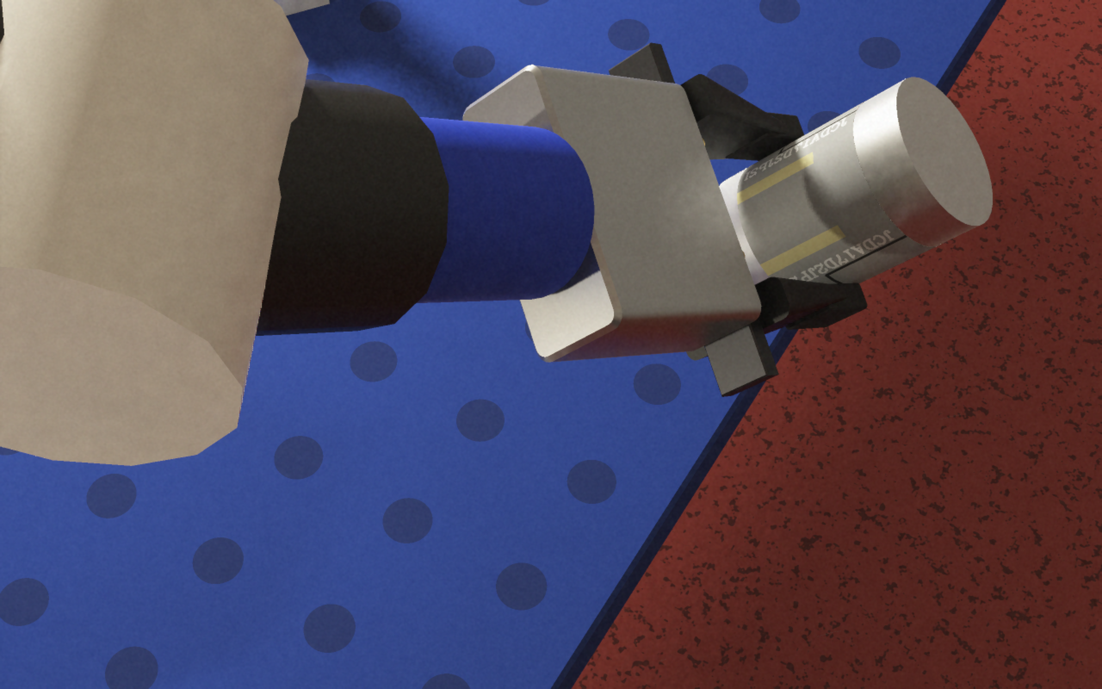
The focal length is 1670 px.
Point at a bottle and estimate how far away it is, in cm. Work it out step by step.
Position in the image: (862, 190)
Edges: (822, 125), (892, 267)
Size in pixels = sqrt((892 - 822)^2 + (267 - 125)^2) = 158 px
True size: about 4.7 cm
Distance = focal length * true size / size in pixels = 1670 * 4.7 / 158 = 49.7 cm
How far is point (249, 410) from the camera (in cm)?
68.6
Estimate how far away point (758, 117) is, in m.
0.492
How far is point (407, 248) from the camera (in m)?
0.349
